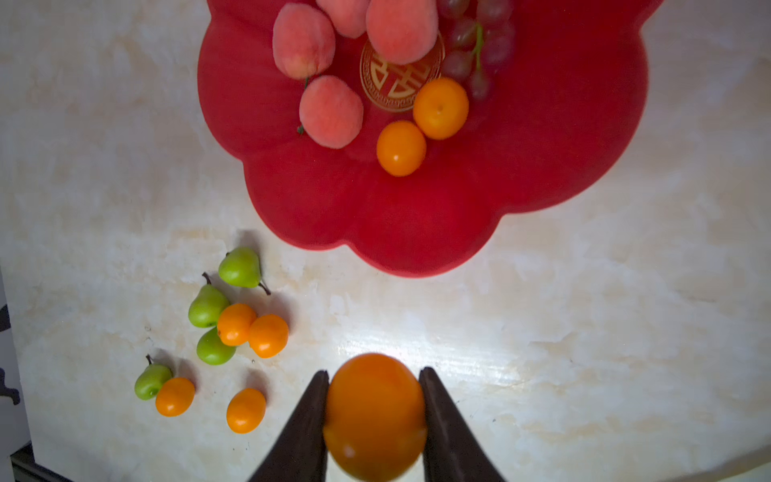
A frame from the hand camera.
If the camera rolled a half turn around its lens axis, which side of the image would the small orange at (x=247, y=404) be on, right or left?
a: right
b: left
a
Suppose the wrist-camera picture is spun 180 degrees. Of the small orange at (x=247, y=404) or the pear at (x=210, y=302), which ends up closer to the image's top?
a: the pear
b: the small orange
b
